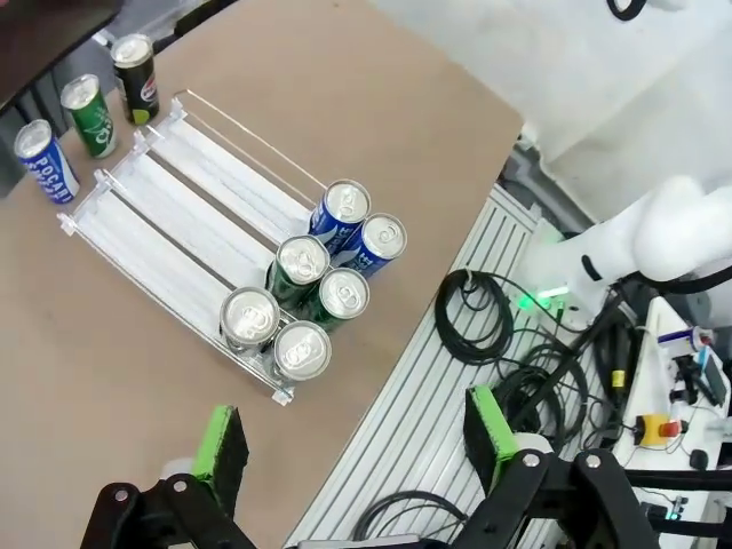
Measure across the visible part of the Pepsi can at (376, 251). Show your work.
Physical size ≈ 4.7 cm
Edge pixels: (355, 232), (388, 262)
Apparent size = √((388 − 355)² + (262 − 232)²) = 45 px
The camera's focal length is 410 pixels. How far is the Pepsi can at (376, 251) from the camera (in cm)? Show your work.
Depth = focal length × physical size ÷ apparent size = 410 × 4.7 ÷ 45 = 42.8 cm
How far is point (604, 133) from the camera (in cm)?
151.7
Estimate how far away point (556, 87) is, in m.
1.515
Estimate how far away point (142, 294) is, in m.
0.469
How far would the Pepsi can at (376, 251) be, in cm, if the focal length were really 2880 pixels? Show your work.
Depth = focal length × physical size ÷ apparent size = 2880 × 4.7 ÷ 45 = 300.8 cm
